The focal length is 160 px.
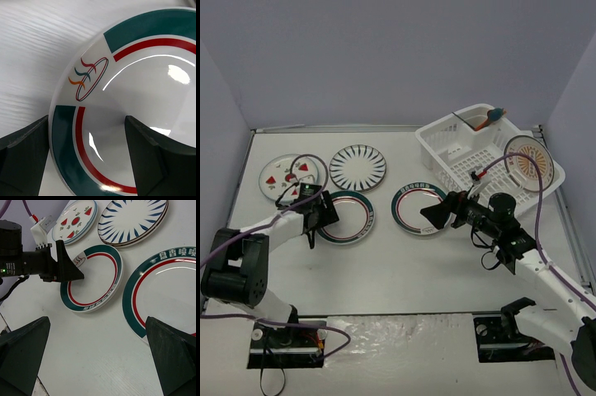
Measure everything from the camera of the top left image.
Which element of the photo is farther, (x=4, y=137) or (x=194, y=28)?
(x=194, y=28)

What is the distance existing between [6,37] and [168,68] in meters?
0.138

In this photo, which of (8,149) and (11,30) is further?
(11,30)

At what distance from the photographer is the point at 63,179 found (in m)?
0.134

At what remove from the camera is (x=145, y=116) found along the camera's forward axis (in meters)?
0.151

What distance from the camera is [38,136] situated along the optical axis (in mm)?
109

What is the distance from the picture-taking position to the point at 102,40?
0.382 feet

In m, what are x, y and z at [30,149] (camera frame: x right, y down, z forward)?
(-0.041, 0.032, 0.096)

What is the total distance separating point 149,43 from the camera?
12.8cm

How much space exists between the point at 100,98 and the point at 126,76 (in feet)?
0.095

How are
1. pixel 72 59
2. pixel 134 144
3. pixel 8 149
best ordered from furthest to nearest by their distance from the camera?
pixel 72 59
pixel 134 144
pixel 8 149

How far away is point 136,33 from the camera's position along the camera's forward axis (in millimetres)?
121

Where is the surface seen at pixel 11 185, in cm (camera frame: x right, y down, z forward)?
(-4.2, 4.2, 7.4)

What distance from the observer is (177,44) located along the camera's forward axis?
0.435 feet

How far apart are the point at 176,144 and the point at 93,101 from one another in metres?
0.074

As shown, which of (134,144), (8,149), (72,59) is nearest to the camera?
(8,149)

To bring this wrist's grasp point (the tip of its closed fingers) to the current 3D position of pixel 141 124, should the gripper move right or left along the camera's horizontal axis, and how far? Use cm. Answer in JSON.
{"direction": "right", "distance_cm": 4.0}

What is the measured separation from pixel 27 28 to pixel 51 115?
0.072 meters

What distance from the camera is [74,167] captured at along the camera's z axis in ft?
0.455

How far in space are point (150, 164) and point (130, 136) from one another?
44 millimetres

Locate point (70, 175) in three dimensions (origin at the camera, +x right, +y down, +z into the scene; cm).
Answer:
(-2.4, 6.7, 13.6)

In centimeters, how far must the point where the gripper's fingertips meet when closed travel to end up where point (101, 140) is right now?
2.3

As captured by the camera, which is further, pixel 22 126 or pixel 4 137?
pixel 22 126

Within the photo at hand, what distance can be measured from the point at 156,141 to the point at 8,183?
76mm

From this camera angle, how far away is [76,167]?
14.0 cm

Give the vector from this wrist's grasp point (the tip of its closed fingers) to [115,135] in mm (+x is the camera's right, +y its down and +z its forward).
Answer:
(24, 16, 1)

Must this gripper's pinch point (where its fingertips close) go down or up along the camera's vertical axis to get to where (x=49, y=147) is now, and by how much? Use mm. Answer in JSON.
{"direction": "down", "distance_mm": 21}
